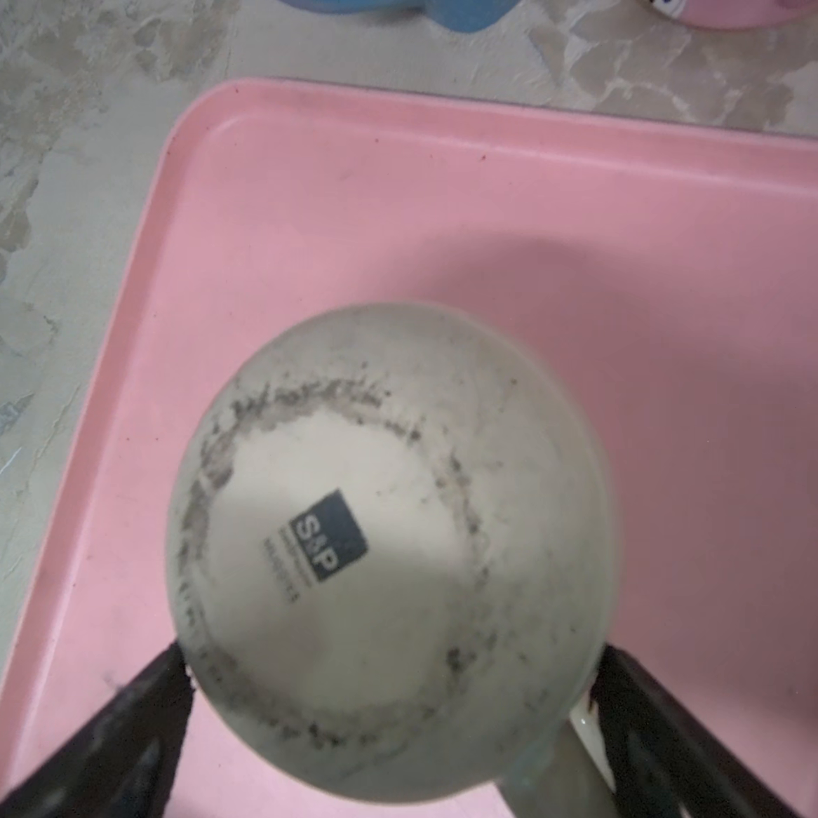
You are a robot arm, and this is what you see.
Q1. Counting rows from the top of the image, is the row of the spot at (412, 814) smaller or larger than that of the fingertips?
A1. larger

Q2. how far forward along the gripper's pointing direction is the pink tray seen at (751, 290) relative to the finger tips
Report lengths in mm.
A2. 81 millimetres

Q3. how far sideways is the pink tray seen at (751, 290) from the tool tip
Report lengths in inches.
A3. right by 4.3 inches

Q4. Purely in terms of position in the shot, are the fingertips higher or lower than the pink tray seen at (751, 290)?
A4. lower

